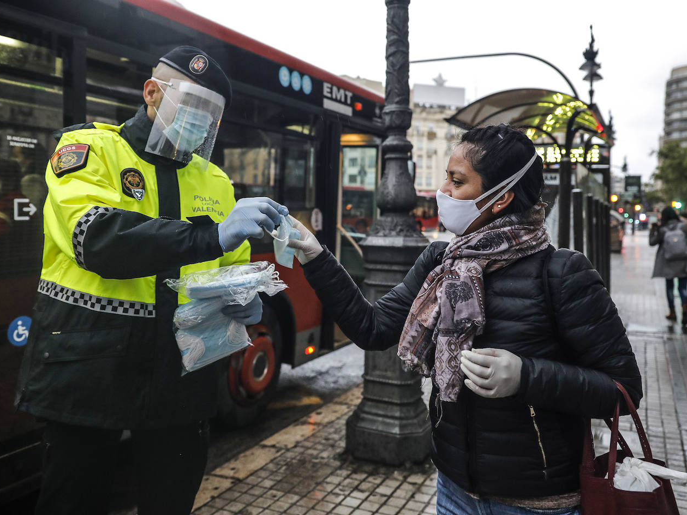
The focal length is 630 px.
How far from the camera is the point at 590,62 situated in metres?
14.9

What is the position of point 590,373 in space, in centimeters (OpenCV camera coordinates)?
(63, 30, 162)

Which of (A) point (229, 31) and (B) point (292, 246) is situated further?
(A) point (229, 31)

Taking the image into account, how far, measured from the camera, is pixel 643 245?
41013mm

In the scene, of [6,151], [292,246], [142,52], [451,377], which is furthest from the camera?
[142,52]

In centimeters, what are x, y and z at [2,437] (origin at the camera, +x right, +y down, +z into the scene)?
(-178, 94, 329)

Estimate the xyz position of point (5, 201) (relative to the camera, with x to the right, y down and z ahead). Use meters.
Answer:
(-1.74, -0.29, 3.25)

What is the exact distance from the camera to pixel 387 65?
4.28m

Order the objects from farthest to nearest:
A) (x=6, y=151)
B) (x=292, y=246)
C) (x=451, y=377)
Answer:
(x=6, y=151) → (x=292, y=246) → (x=451, y=377)

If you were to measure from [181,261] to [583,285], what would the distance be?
1096mm

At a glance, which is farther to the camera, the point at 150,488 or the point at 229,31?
the point at 229,31

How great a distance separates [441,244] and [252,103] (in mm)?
3271

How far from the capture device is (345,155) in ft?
21.4

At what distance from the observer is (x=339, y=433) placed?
4.81m

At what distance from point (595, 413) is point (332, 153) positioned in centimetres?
466

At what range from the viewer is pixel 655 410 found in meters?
5.66

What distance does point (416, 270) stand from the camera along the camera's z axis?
6.92ft

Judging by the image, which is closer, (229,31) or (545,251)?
(545,251)

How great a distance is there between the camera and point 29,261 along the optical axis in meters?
3.40

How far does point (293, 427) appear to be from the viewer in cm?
496

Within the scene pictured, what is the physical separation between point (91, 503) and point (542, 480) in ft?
4.48

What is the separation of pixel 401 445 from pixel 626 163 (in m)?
45.8

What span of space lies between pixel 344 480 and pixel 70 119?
2690mm
